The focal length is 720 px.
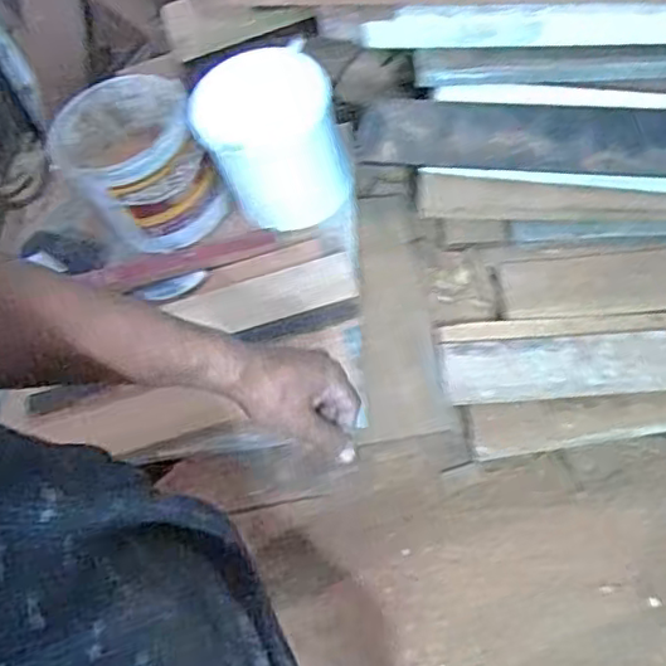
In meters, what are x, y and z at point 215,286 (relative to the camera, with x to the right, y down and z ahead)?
(-0.156, -0.075, 1.031)

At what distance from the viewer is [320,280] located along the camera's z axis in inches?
38.53

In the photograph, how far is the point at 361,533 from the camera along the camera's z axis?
4.616 ft

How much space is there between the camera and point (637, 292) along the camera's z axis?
1011 mm

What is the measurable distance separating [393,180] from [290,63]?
296 millimetres

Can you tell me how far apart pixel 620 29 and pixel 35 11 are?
4.030ft

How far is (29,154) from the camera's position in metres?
1.240

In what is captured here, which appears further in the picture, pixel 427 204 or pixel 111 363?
pixel 427 204

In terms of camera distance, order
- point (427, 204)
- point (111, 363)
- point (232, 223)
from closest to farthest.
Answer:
point (111, 363), point (427, 204), point (232, 223)

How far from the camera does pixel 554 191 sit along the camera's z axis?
3.118 ft

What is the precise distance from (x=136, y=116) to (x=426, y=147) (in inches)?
17.11

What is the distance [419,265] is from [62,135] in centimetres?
55.7

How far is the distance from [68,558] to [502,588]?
3.737 ft

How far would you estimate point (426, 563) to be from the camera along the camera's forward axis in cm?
137.9

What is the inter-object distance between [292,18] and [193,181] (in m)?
0.393

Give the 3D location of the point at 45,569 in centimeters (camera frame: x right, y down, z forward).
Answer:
(-11.1, 8.8, 32.7)

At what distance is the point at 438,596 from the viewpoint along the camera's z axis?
1.359 meters

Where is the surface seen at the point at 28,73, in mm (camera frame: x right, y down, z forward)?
(-673, -591, 1624)

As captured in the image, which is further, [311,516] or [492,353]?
[311,516]

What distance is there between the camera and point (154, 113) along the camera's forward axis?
105.5 cm

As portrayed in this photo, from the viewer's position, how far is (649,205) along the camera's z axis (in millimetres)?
944

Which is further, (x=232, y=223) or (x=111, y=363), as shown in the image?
(x=232, y=223)

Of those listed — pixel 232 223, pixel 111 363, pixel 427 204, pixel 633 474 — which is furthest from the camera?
pixel 633 474
